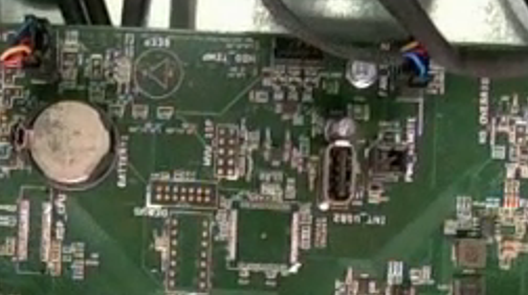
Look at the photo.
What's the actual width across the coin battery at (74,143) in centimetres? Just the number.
2.0
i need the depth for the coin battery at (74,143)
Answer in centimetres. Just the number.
20.1
